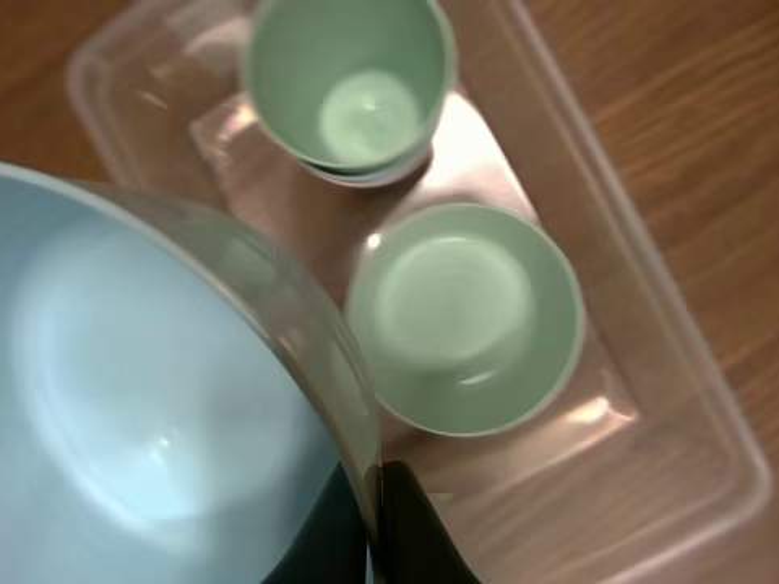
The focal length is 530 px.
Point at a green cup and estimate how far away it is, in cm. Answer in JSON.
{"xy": [463, 305], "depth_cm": 30.4}
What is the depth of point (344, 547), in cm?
6.3
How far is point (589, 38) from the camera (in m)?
0.304
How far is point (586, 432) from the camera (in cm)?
32.0
